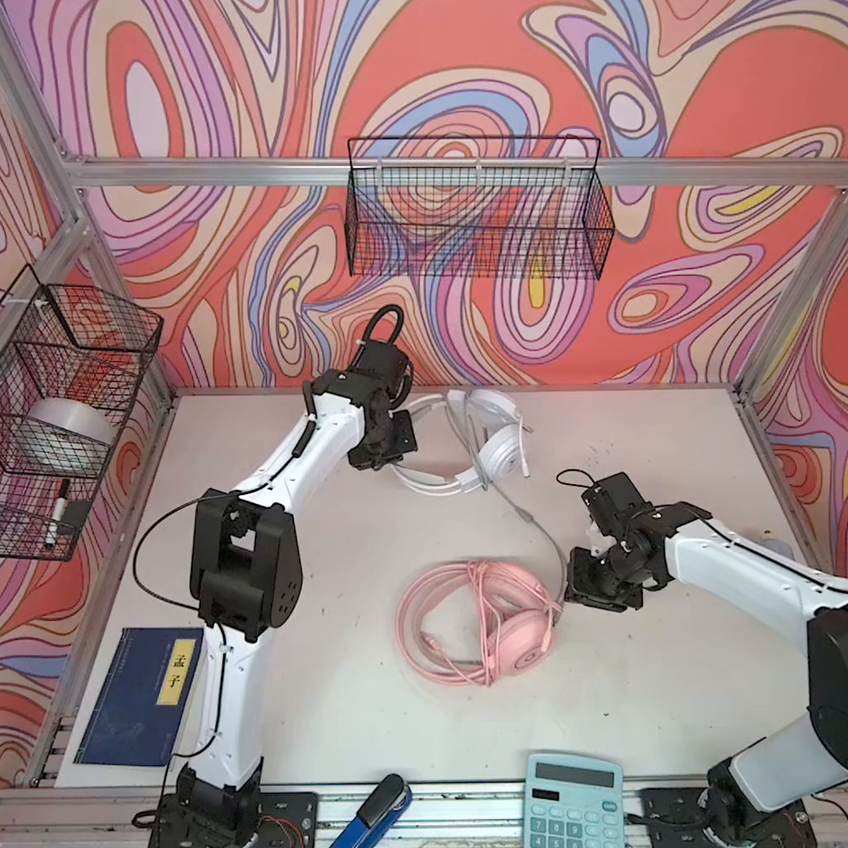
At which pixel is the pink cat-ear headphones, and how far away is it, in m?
(518, 616), 0.828 m
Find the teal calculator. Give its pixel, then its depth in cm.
(574, 806), 74.2 cm
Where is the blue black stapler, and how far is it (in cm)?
(394, 796), 72.2 cm
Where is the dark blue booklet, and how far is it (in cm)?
(137, 706), 83.0 cm
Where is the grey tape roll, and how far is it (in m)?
(75, 438), 0.713 m
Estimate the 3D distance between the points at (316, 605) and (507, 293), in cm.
65.0
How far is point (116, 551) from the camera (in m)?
1.044
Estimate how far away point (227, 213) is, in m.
0.996
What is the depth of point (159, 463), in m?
1.126
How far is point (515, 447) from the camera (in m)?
0.890
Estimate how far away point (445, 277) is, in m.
1.111
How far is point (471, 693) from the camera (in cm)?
84.6
